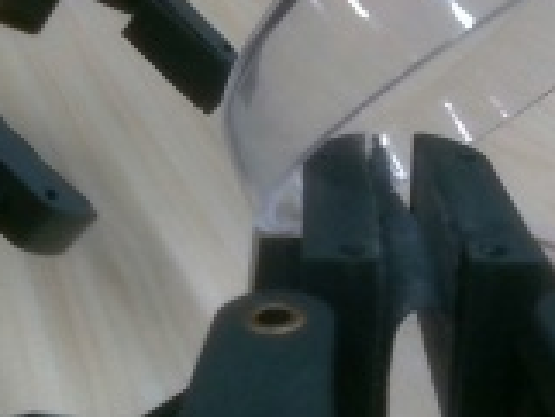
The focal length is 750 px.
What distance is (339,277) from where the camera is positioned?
0.08 meters

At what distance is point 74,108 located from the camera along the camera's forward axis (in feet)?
1.15

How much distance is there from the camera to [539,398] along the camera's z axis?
6.8cm

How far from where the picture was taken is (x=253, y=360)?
0.06 metres

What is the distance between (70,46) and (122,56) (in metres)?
0.03

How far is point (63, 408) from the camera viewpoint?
0.23 meters

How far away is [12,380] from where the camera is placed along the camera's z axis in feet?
0.79

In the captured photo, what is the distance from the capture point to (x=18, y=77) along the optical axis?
36.9 cm

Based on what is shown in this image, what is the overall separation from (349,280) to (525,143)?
297mm

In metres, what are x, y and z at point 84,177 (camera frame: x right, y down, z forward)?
(-0.079, -0.013, 0.314)

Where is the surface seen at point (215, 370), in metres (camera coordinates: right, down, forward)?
(-0.005, 0.013, 0.062)

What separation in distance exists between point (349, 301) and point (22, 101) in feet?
1.02

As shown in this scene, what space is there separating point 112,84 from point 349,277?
1.024 ft

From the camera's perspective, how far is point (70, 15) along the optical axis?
42.0 cm

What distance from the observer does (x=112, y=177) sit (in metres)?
0.32

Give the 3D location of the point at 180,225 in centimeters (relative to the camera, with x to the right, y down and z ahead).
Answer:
(-3.7, 0.6, 29.8)

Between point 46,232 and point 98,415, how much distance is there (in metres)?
0.07

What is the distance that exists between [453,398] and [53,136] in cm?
28.6
